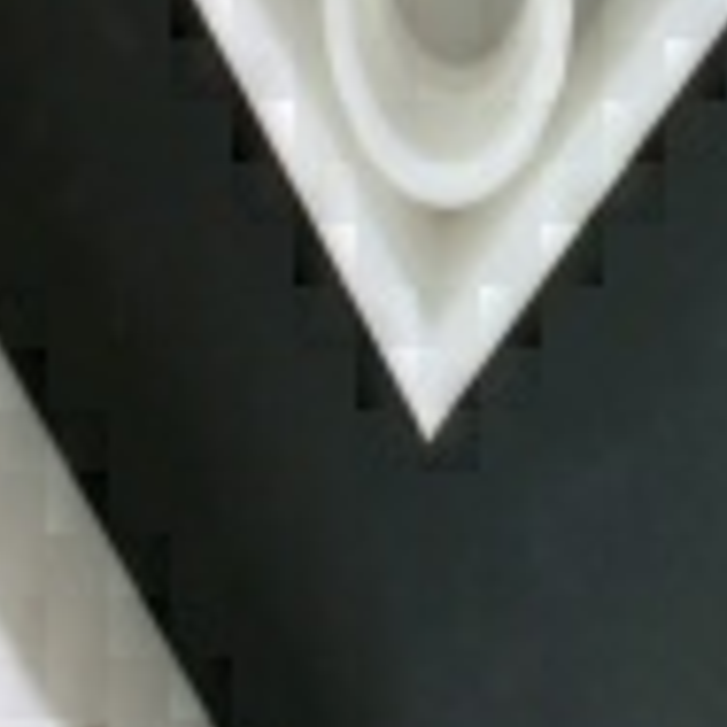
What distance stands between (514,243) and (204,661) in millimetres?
80

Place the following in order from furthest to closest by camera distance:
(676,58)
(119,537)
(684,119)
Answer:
(119,537)
(684,119)
(676,58)

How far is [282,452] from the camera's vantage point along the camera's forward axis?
0.20 meters

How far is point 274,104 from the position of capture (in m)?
0.15

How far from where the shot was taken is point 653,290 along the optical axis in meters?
0.19

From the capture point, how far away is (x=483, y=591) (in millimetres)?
204

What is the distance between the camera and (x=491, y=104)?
0.533 feet

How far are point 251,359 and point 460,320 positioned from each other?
52 mm

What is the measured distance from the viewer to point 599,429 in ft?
0.64

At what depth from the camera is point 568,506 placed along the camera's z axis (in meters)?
0.20

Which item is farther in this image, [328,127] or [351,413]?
[351,413]

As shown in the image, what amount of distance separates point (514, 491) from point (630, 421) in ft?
0.07

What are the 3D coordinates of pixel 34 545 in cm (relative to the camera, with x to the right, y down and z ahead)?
(-4.8, 1.5, 19.4)

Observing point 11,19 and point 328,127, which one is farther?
point 11,19

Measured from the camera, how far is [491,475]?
7.86 inches

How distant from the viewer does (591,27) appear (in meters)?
0.17

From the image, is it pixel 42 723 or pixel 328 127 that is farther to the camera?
pixel 42 723

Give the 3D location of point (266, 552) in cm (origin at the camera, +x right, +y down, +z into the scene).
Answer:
(-1.5, 1.7, 20.7)

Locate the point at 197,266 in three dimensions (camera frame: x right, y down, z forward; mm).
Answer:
(-26, -9, 198)

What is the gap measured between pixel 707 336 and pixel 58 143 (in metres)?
0.10

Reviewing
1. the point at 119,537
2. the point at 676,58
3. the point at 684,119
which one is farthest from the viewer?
the point at 119,537
